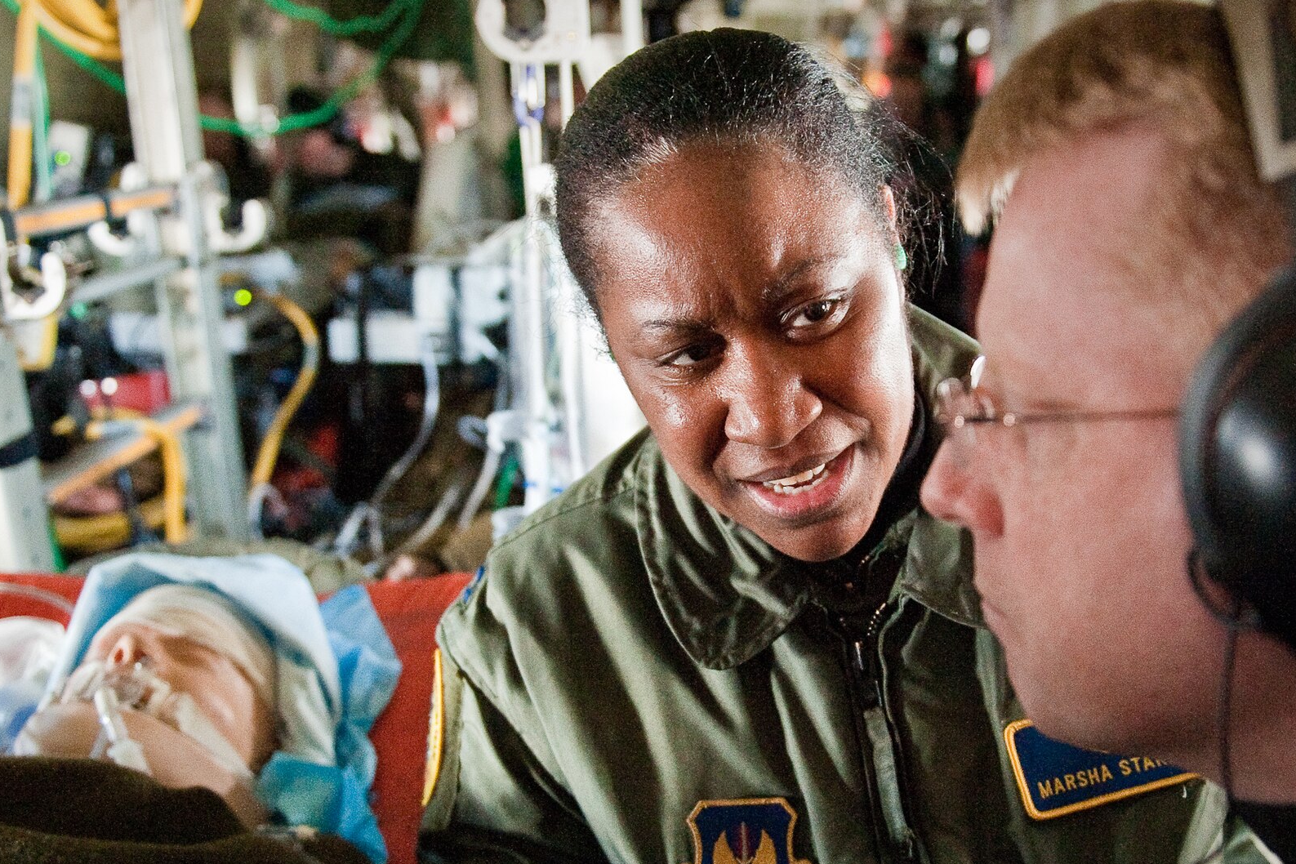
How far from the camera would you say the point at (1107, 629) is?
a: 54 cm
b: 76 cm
b
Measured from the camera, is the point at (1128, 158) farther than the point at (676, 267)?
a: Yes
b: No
b
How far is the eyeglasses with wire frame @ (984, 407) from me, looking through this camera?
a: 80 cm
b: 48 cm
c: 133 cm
a
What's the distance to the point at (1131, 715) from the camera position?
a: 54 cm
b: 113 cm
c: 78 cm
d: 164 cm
c
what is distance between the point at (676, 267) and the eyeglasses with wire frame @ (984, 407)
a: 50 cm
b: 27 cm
b
